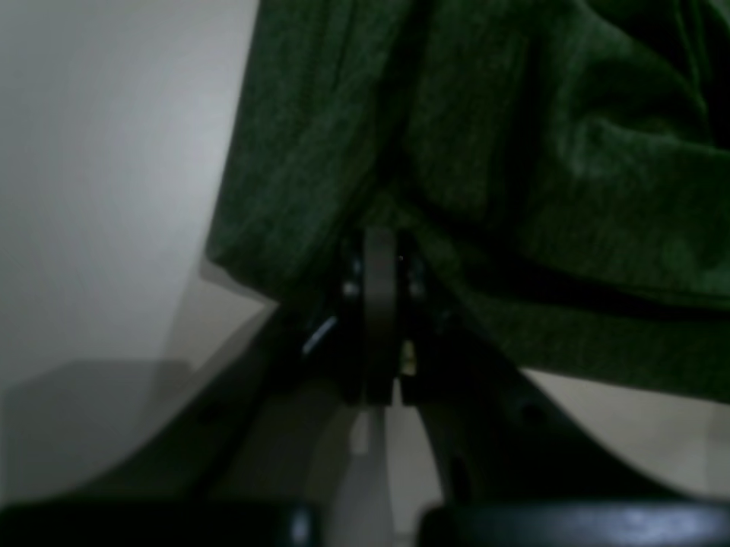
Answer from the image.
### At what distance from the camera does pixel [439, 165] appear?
0.114m

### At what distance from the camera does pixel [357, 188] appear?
0.116m

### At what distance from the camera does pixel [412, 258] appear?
0.099m

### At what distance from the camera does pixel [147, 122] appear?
0.118m

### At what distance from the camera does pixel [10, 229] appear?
0.115m

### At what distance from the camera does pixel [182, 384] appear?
0.112m

